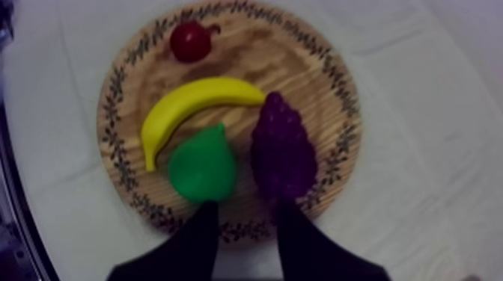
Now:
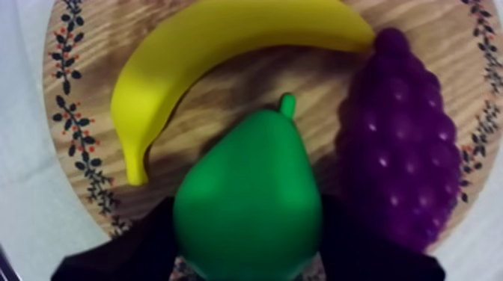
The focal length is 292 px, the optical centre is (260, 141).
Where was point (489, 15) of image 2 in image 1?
[344, 74]
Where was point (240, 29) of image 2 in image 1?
[202, 95]
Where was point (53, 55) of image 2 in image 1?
[104, 107]
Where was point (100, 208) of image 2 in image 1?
[126, 188]
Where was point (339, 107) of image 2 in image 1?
[252, 133]
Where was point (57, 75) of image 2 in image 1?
[106, 117]
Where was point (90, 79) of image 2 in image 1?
[125, 121]
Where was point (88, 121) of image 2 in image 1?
[124, 141]
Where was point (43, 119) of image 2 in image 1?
[94, 142]
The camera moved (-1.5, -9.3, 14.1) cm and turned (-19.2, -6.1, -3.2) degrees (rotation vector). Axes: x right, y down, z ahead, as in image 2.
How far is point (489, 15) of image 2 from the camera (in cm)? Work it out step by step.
In image 1: (344, 74)
Lens distortion: too large to triangulate
Depth ≈ 14.0 cm
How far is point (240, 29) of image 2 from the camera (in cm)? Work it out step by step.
In image 1: (202, 95)
Lens distortion: too large to triangulate
Depth ≈ 11.9 cm
